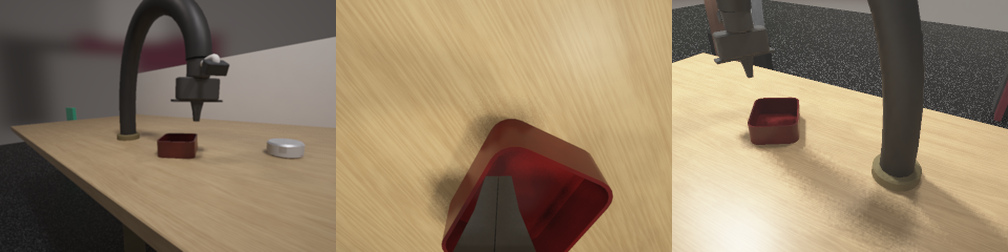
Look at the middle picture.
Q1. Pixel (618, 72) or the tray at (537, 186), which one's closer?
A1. Pixel (618, 72)

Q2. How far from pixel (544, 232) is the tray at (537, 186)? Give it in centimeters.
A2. Approximately 5.7 centimeters

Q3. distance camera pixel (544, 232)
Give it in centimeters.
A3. Approximately 27.1 centimeters

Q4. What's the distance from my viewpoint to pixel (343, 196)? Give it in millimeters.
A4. Approximately 251 millimeters

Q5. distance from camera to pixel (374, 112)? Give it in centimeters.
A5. Approximately 21.4 centimeters

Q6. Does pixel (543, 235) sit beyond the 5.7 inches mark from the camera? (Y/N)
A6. Y

